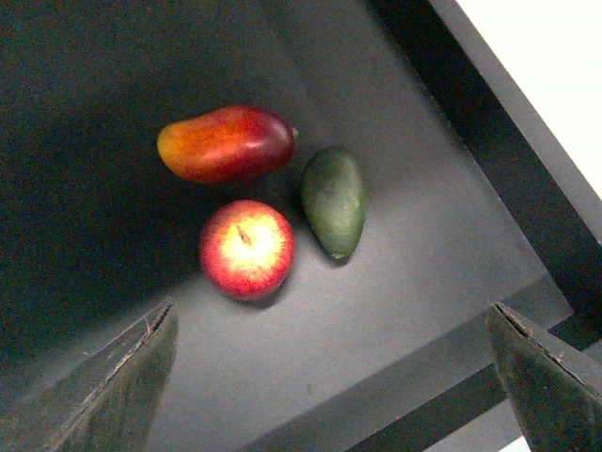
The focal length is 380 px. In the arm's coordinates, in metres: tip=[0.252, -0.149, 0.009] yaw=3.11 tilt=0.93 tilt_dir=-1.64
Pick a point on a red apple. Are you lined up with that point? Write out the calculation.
Red apple: pixel (245, 249)
Spot straight below the gripper: (292, 367)
Gap right in the picture ≈ -0.039 m
Gap up in the picture ≈ 0.076 m
Picture right, in the arm's axes = (cos(yaw), sin(yaw)) = (cos(3.11), sin(3.11)) = (-1.000, 0.032)
Picture up, in the arm's axes = (-sin(yaw), cos(yaw)) = (-0.032, -1.000)
Move = gap right * picture right + gap up * picture up = -0.039 * (-1.000, 0.032) + 0.076 * (-0.032, -1.000) = (0.037, -0.077) m
Target = tip + move = (0.252, -0.149) + (0.037, -0.077) = (0.289, -0.226) m
Distance to move = sqrt(0.037^2 + (-0.077)^2) = 0.085 m
Lined up (within 0.02 m)? 0.085 >= 0.02, so no
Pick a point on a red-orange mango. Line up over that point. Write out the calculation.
Red-orange mango: pixel (226, 141)
Spot straight below the gripper: (292, 367)
Gap right in the picture ≈ -0.065 m
Gap up in the picture ≈ 0.176 m
Picture right, in the arm's axes = (cos(yaw), sin(yaw)) = (cos(3.11), sin(3.11)) = (-1.000, 0.032)
Picture up, in the arm's axes = (-sin(yaw), cos(yaw)) = (-0.032, -1.000)
Move = gap right * picture right + gap up * picture up = -0.065 * (-1.000, 0.032) + 0.176 * (-0.032, -1.000) = (0.059, -0.178) m
Target = tip + move = (0.252, -0.149) + (0.059, -0.178) = (0.311, -0.327) m
Distance to move = sqrt(0.059^2 + (-0.178)^2) = 0.188 m
Lined up to begin with (within 0.02 m)? 0.188 >= 0.02, so no
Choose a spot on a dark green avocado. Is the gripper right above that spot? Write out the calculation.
Dark green avocado: pixel (335, 199)
Spot straight below the gripper: (292, 367)
Gap right in the picture ≈ 0.031 m
Gap up in the picture ≈ 0.135 m
Picture right, in the arm's axes = (cos(yaw), sin(yaw)) = (cos(3.11), sin(3.11)) = (-1.000, 0.032)
Picture up, in the arm's axes = (-sin(yaw), cos(yaw)) = (-0.032, -1.000)
Move = gap right * picture right + gap up * picture up = 0.031 * (-1.000, 0.032) + 0.135 * (-0.032, -1.000) = (-0.035, -0.134) m
Target = tip + move = (0.252, -0.149) + (-0.035, -0.134) = (0.217, -0.283) m
Distance to move = sqrt((-0.035)^2 + (-0.134)^2) = 0.138 m
Lined up (within 0.02 m)? 0.138 >= 0.02, so no
